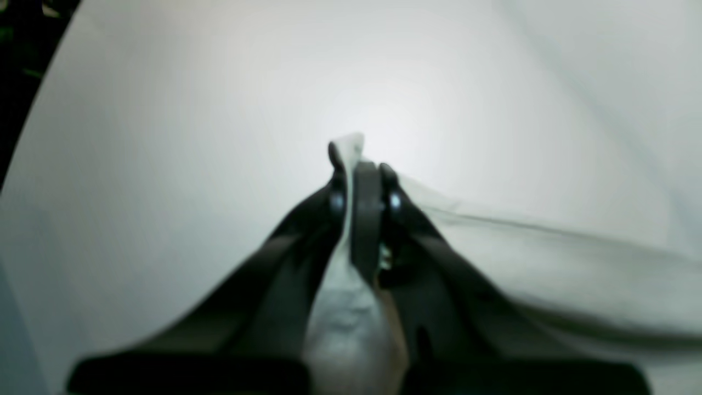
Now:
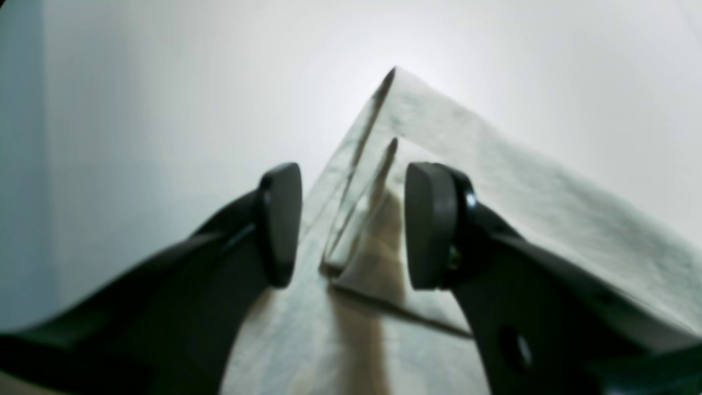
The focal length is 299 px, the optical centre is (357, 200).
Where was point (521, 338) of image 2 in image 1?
on the gripper
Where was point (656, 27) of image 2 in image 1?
[538, 186]
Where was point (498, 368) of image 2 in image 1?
on the gripper
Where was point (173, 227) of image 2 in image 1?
out of view
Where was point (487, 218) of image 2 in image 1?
on the gripper
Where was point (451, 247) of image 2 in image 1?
on the gripper
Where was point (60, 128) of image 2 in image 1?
out of view
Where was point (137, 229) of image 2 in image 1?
out of view
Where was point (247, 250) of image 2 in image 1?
on the gripper
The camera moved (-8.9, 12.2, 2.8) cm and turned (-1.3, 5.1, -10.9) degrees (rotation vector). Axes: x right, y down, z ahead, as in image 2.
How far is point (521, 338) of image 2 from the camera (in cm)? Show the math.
Same point in image 1: it moves with the camera, so can't triangulate
Depth by eye ~ 6.8 cm
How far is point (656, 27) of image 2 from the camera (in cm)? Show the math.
Same point in image 1: (538, 186)
Lens distortion: too large to triangulate
Depth by eye ~ 19.2 cm
